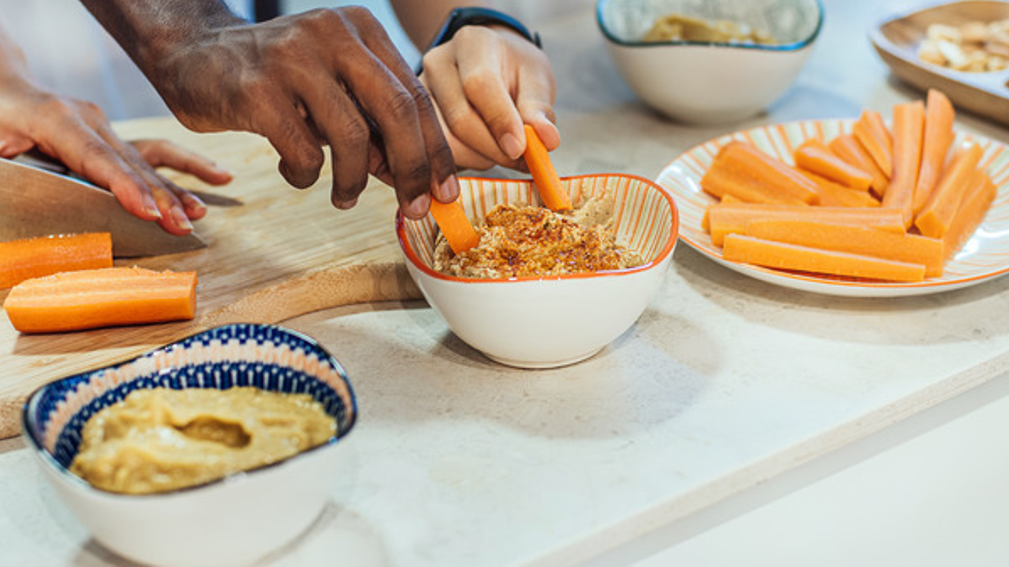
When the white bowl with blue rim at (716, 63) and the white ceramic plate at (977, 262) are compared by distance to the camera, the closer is the white ceramic plate.
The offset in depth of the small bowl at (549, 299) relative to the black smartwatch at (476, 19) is -19.7 cm.
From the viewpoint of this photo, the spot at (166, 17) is 78.4 cm away.
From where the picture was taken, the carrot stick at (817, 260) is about 80.1 cm away.
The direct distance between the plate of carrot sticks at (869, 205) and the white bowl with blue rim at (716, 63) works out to 13.2 cm.
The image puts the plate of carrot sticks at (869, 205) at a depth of 86.0 cm.
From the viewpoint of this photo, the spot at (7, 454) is 74.1 cm away.
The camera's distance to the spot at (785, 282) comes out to 80.0 cm.
